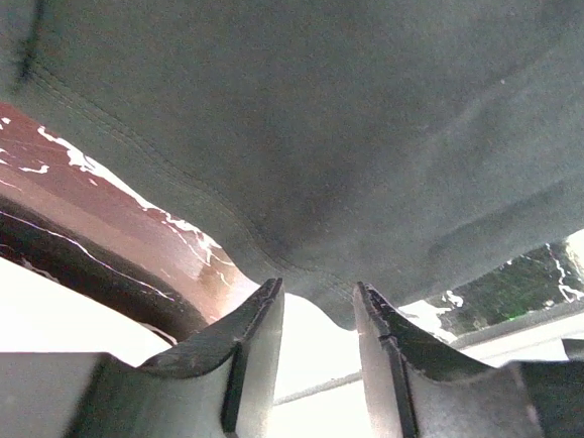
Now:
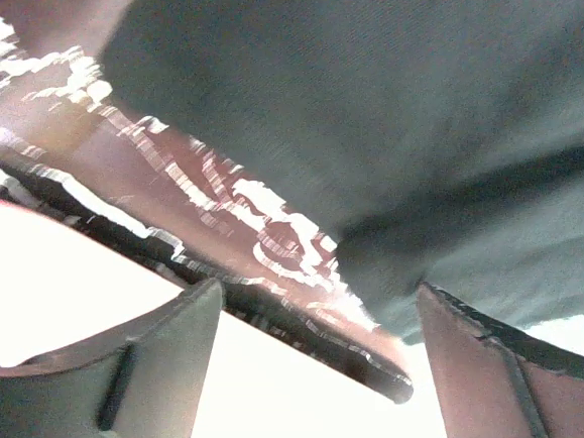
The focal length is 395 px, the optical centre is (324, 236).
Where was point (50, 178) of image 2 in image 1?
out of view
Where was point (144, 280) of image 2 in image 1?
out of view
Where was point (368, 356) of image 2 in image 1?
[85, 250]
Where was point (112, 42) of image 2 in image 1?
out of view
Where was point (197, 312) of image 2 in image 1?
on the gripper
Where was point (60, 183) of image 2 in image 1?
out of view
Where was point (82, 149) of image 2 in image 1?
out of view
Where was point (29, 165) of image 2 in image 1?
out of view
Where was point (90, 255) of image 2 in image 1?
out of view
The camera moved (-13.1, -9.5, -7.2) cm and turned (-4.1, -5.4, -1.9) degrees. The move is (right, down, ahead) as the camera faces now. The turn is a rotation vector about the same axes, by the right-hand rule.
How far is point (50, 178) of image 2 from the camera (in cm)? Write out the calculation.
In image 1: out of view, so can't triangulate
Depth ≈ 20.1 cm
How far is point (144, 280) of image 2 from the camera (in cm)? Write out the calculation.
In image 1: out of view, so can't triangulate
Depth ≈ 22.7 cm
